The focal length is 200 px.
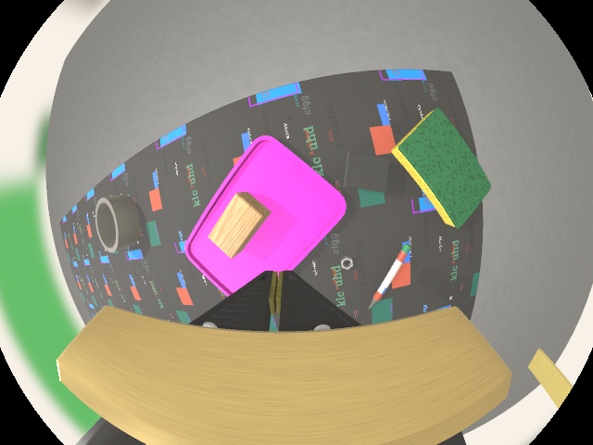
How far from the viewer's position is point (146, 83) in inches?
33.65

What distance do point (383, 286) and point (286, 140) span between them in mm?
198

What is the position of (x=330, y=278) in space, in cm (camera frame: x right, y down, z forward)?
(4.0, 6.6, 22.6)

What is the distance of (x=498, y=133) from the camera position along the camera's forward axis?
607 mm

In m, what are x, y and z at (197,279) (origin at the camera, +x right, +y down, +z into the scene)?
(-0.143, 0.083, 0.259)

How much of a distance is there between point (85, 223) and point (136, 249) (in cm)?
26.0

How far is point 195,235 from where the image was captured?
0.24 m

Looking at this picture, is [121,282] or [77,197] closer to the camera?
[121,282]

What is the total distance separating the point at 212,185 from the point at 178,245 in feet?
0.35

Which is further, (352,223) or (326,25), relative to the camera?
(326,25)

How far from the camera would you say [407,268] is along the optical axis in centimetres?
21.0

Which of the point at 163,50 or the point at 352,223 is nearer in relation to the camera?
the point at 352,223

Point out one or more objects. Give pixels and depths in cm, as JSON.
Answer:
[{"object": "pen", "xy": [390, 274], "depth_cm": 20.6}, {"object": "block", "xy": [238, 223], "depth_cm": 19.4}, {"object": "sponge", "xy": [444, 168], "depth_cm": 15.7}, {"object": "tray", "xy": [283, 228], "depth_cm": 22.1}, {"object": "nut", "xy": [346, 259], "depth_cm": 21.2}]

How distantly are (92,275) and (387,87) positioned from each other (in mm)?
769

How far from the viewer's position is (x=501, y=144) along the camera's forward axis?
0.61 m

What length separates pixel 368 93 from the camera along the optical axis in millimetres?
180

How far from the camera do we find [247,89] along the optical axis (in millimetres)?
788

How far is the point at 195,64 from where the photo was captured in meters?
0.79
